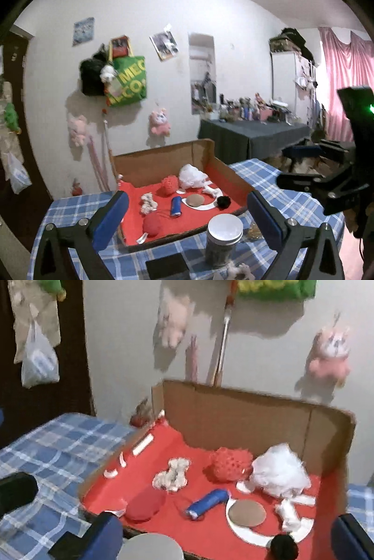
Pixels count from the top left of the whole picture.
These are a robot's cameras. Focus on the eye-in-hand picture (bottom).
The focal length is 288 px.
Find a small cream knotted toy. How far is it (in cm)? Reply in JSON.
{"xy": [172, 475], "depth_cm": 47.2}
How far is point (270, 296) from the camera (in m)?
1.029
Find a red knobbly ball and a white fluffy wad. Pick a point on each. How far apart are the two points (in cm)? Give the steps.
Red knobbly ball: at (230, 462), depth ~ 46.6 cm
White fluffy wad: at (279, 472), depth ~ 44.1 cm
Gap in the image plane ~ 7.7 cm
Depth gap = 46.6 - 44.1 = 2.5 cm
Total distance = sqrt(gap in the image plane**2 + depth gap**2) = sqrt(7.7**2 + 2.5**2) = 8.1 cm
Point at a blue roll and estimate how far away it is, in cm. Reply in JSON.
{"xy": [207, 505], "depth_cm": 41.9}
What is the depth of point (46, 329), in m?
1.243
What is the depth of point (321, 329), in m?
1.155
